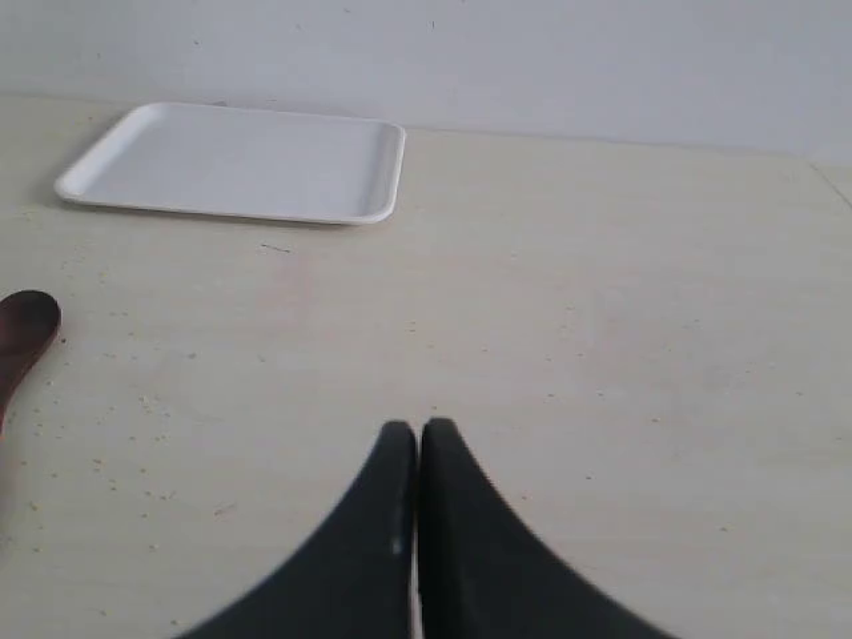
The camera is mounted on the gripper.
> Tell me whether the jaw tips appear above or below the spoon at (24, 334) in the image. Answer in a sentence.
The jaw tips appear below the spoon at (24, 334) in the image.
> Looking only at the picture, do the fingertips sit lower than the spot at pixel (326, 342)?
Yes.
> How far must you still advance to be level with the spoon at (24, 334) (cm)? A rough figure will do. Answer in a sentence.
In the gripper's forward direction, the gap from the tips to the spoon at (24, 334) measures 25 cm.
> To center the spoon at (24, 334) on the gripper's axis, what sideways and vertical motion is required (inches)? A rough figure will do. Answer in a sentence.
The alignment correction needed for the spoon at (24, 334) in gripper coordinates is 9 in left and 3 in down.
